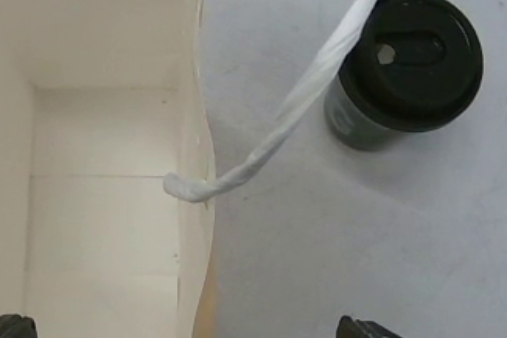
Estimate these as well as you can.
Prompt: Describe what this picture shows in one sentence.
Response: Seen from above, an open, cream-coloured paper bag with a twisted white handle sits on a grey surface beside a cup with a black lid, with dark gripper tips at the bottom edge.

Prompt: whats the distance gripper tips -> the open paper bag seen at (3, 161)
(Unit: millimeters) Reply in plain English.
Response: I estimate 252 mm.

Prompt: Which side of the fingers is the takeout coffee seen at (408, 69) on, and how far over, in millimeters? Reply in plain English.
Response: For the takeout coffee seen at (408, 69): 132 mm right.

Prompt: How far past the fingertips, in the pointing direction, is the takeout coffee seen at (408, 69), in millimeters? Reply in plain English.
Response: Looks like 216 mm.

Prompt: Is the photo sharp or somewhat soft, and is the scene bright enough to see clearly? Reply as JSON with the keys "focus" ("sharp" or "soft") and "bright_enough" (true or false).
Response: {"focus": "soft", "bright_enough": true}

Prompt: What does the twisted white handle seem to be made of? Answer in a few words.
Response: Twisted paper

